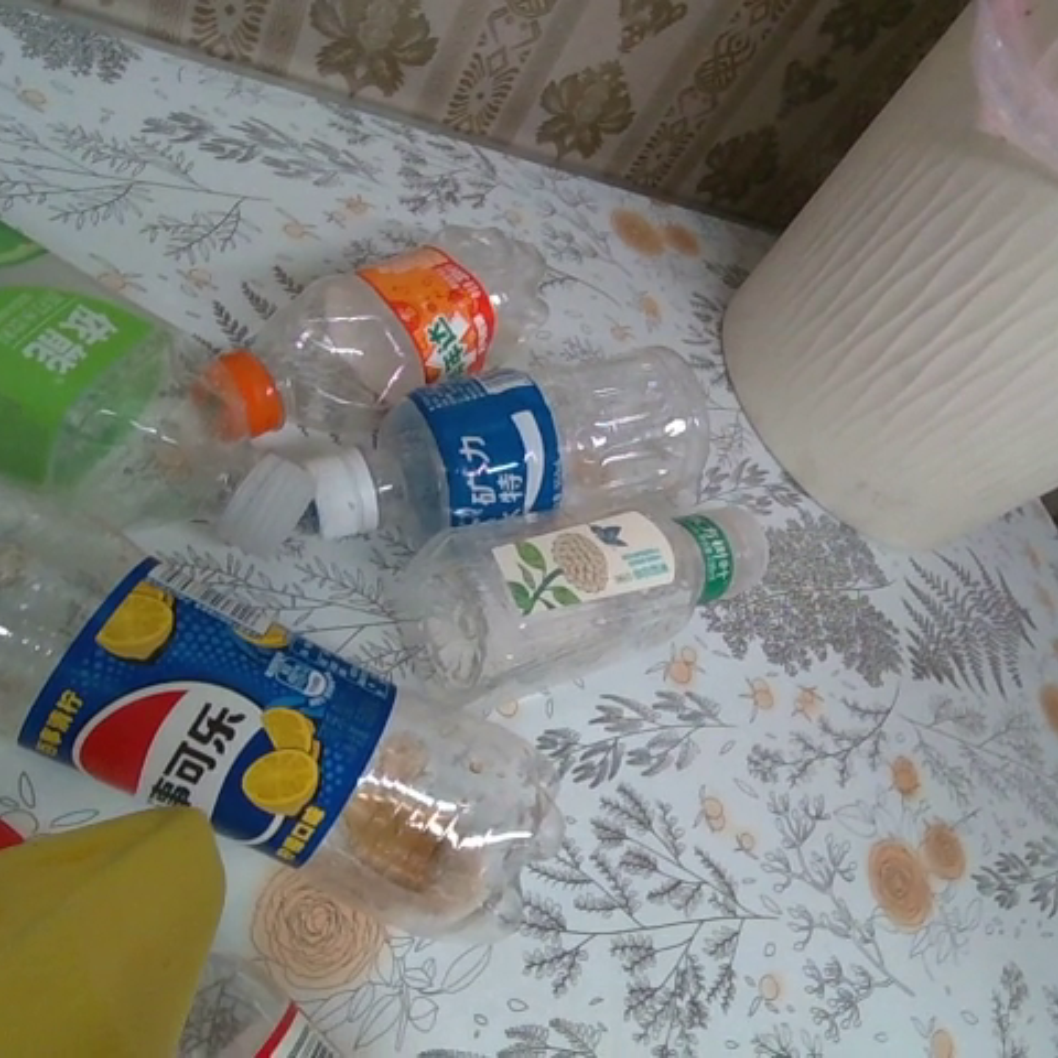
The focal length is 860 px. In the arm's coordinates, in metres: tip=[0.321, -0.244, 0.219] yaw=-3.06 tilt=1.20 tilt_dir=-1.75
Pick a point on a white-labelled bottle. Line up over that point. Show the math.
White-labelled bottle: pixel (578, 585)
Going straight down, the gripper lands at: (282, 1027)
Offset right in the picture ~ 0.065 m
Offset up in the picture ~ 0.137 m
Picture right, in the arm's axes = (cos(yaw), sin(yaw)) = (cos(-3.06), sin(-3.06)) = (-0.997, -0.082)
Picture up, in the arm's axes = (-sin(yaw), cos(yaw)) = (0.082, -0.997)
Move = offset right * picture right + offset up * picture up = 0.065 * (-0.997, -0.082) + 0.137 * (0.082, -0.997) = (-0.054, -0.142) m
Target = tip + move = (0.321, -0.244) + (-0.054, -0.142) = (0.267, -0.386) m
Distance to move = sqrt((-0.054)**2 + (-0.142)**2) = 0.152 m
Lined up already (within 0.02 m)? 0.152 >= 0.02, so no
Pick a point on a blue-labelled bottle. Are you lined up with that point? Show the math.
Blue-labelled bottle: pixel (534, 441)
Going straight down, the gripper lands at: (282, 1027)
Offset right in the picture ~ 0.043 m
Offset up in the picture ~ 0.191 m
Picture right, in the arm's axes = (cos(yaw), sin(yaw)) = (cos(-3.06), sin(-3.06)) = (-0.997, -0.082)
Picture up, in the arm's axes = (-sin(yaw), cos(yaw)) = (0.082, -0.997)
Move = offset right * picture right + offset up * picture up = 0.043 * (-0.997, -0.082) + 0.191 * (0.082, -0.997) = (-0.027, -0.194) m
Target = tip + move = (0.321, -0.244) + (-0.027, -0.194) = (0.294, -0.438) m
Distance to move = sqrt((-0.027)**2 + (-0.194)**2) = 0.196 m
Lined up (within 0.02 m)? 0.196 >= 0.02, so no
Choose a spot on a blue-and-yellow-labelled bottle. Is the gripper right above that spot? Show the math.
Blue-and-yellow-labelled bottle: pixel (247, 739)
Going straight down, the gripper lands at: (282, 1027)
Offset right in the picture ~ -0.025 m
Offset up in the picture ~ 0.061 m
Picture right, in the arm's axes = (cos(yaw), sin(yaw)) = (cos(-3.06), sin(-3.06)) = (-0.997, -0.082)
Picture up, in the arm's axes = (-sin(yaw), cos(yaw)) = (0.082, -0.997)
Move = offset right * picture right + offset up * picture up = -0.025 * (-0.997, -0.082) + 0.061 * (0.082, -0.997) = (0.030, -0.059) m
Target = tip + move = (0.321, -0.244) + (0.030, -0.059) = (0.351, -0.303) m
Distance to move = sqrt(0.030**2 + (-0.059)**2) = 0.066 m
Lined up (within 0.02 m)? 0.066 >= 0.02, so no
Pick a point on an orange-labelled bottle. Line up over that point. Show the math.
Orange-labelled bottle: pixel (391, 331)
Going straight down, the gripper lands at: (282, 1027)
Offset right in the picture ~ -0.016 m (as if seen from straight overhead; perspective puts the point's pixel right of the landing spot)
Offset up in the picture ~ 0.227 m
Picture right, in the arm's axes = (cos(yaw), sin(yaw)) = (cos(-3.06), sin(-3.06)) = (-0.997, -0.082)
Picture up, in the arm's axes = (-sin(yaw), cos(yaw)) = (0.082, -0.997)
Move = offset right * picture right + offset up * picture up = -0.016 * (-0.997, -0.082) + 0.227 * (0.082, -0.997) = (0.035, -0.225) m
Target = tip + move = (0.321, -0.244) + (0.035, -0.225) = (0.356, -0.469) m
Distance to move = sqrt(0.035**2 + (-0.225)**2) = 0.228 m
Lined up already (within 0.02 m)? 0.228 >= 0.02, so no
